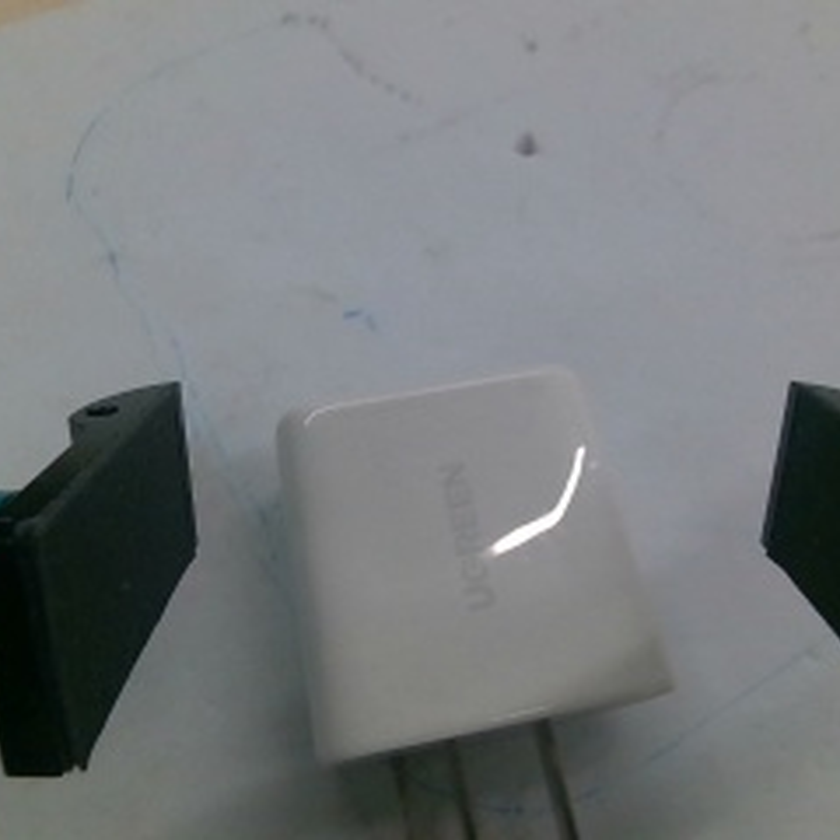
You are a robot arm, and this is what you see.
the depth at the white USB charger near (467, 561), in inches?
Depth: 4.0 inches.
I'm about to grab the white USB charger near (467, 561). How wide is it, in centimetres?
Looks like 4.4 centimetres.
